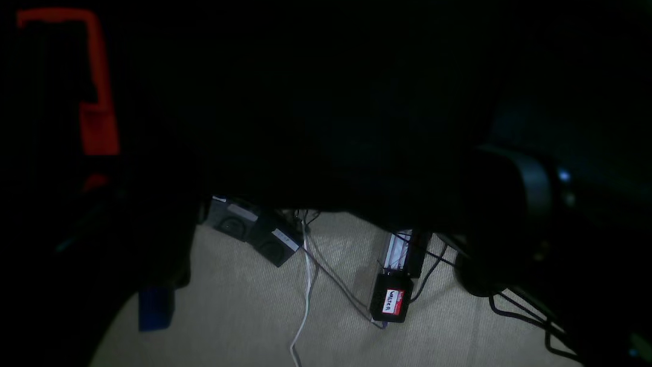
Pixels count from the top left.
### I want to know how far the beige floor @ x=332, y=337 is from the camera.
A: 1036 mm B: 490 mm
A

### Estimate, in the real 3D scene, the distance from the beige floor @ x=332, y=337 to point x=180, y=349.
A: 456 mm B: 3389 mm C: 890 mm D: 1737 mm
A

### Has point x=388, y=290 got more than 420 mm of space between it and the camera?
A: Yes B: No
A

